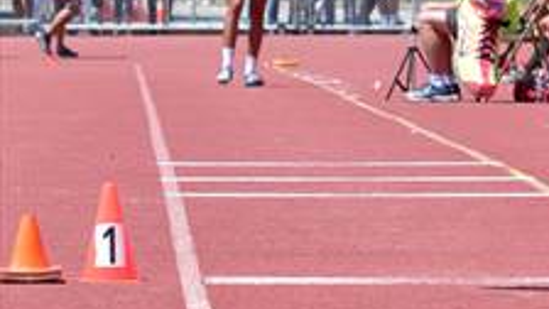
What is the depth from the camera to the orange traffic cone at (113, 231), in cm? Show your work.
Opposite edges: (110, 181), (109, 282)
Actual size across the view ≈ 37.9 cm
Size in the image = sqrt((110 - 109)^2 + (282 - 181)^2) = 101 px
Focal length ≈ 2700 px
Depth = focal length * actual size / size in the image = 2700 * 37.9 / 101 = 1013.2 cm
